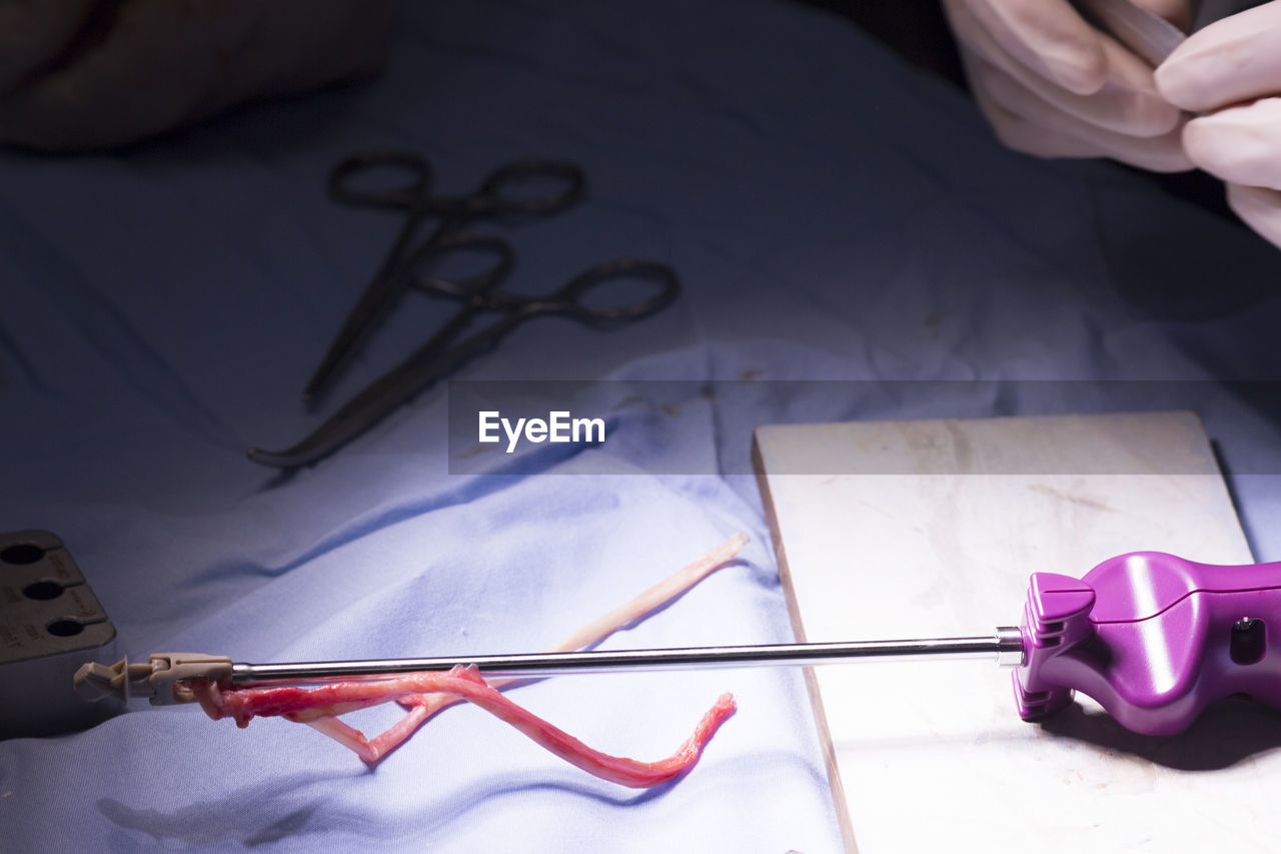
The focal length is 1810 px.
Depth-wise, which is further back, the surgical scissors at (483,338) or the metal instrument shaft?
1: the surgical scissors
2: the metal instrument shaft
1
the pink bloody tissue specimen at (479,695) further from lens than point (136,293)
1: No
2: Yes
1
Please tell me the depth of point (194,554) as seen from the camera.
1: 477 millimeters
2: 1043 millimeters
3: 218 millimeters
1
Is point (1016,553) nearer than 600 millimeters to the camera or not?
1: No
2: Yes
2
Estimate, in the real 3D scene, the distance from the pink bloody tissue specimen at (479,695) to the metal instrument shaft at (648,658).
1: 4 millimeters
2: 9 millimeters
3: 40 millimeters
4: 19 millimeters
3
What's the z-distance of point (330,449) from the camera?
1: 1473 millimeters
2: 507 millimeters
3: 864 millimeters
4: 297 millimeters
2
